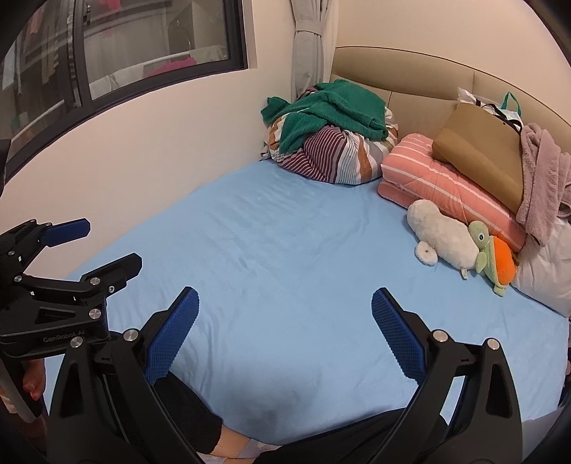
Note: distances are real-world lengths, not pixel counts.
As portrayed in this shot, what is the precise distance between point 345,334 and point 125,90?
3.555 feet

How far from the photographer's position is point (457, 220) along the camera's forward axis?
0.518 m

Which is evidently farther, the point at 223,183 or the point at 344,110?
the point at 223,183

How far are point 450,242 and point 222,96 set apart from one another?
100.5cm

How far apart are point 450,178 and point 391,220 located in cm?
25.8

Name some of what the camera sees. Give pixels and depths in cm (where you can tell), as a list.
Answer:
- tied grey curtain (311, 46): 82.7 cm
- dark-framed window (143, 57)

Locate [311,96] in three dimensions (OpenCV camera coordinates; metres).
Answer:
(0.125, -0.630, 0.901)

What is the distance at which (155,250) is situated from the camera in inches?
25.53

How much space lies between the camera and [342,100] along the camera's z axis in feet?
2.571

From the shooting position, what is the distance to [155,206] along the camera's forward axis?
81.0 centimetres

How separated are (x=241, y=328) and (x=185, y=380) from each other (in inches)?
7.05

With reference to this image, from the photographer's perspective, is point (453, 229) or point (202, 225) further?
point (202, 225)

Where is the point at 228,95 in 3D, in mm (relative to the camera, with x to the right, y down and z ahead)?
(-248, -588, 813)

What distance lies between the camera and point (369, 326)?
0.425 metres

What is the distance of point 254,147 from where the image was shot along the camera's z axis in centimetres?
106.1

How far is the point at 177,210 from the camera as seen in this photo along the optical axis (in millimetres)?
815

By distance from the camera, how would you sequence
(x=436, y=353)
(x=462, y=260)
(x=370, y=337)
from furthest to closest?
(x=462, y=260) > (x=370, y=337) > (x=436, y=353)

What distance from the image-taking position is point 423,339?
2.62 inches
